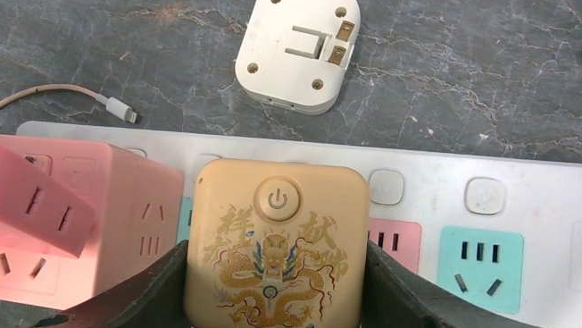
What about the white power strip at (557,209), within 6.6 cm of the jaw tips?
No.
